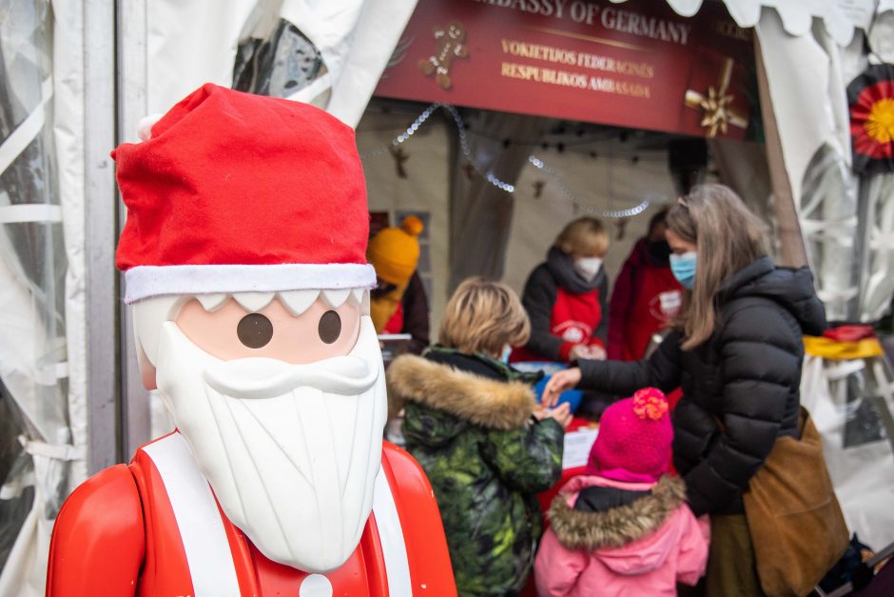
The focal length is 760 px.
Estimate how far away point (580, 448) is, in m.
2.76
